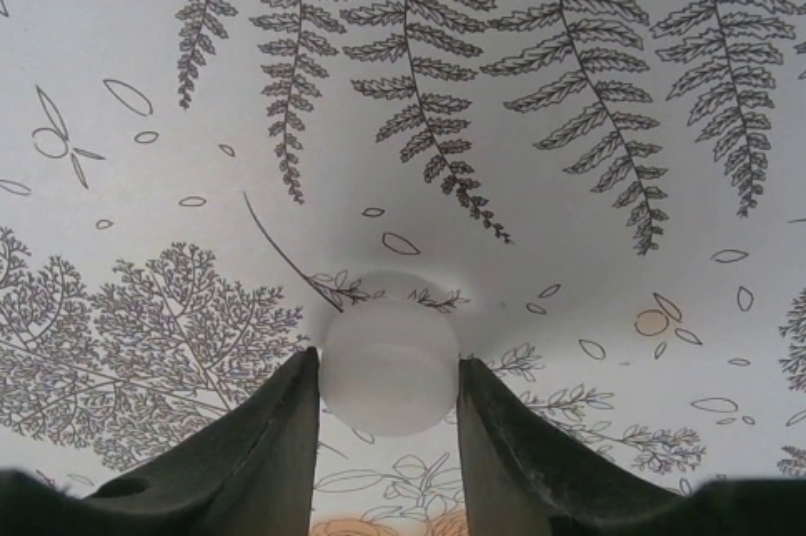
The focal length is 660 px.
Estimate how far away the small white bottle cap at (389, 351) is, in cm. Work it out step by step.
Actual span ≈ 3.1 cm
Opposite edges: (386, 437), (392, 299)
Apparent span = √((392 − 386)² + (437 − 299)²) = 138 px
Depth = focal length × actual span / apparent span = 660 × 3.1 / 138 = 14.8 cm
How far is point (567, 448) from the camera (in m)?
0.091
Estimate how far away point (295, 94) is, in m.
0.121
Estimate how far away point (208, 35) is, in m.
0.116
